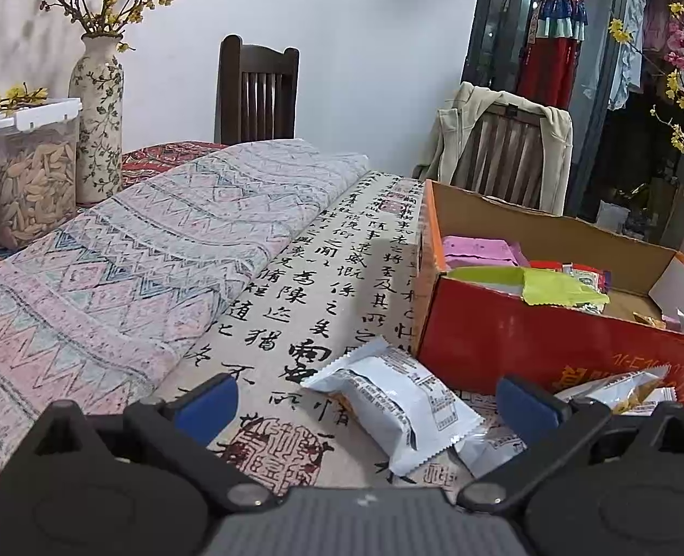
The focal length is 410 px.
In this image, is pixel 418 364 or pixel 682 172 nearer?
pixel 418 364

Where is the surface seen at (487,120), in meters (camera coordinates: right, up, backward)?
(0.510, 0.562, -1.299)

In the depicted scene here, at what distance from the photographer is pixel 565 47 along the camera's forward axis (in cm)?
116.5

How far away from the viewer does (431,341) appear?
21.3cm

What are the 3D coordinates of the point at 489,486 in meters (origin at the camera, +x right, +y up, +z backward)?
(0.025, -0.036, -0.061)

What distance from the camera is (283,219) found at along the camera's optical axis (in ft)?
1.215

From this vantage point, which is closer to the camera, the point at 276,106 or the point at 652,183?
the point at 276,106

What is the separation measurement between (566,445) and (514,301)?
0.130 m

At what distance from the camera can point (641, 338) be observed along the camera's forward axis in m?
0.184

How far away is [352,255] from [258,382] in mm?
190

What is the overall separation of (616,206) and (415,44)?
8.536ft

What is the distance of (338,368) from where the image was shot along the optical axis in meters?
0.207

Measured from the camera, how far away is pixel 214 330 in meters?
0.247

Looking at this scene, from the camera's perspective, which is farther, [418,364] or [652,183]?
[652,183]

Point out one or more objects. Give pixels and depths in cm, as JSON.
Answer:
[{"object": "calligraphy tablecloth", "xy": [319, 285], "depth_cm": 31.6}]

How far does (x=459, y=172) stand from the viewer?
1371mm

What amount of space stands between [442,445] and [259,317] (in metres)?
0.145

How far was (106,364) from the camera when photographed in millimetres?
190
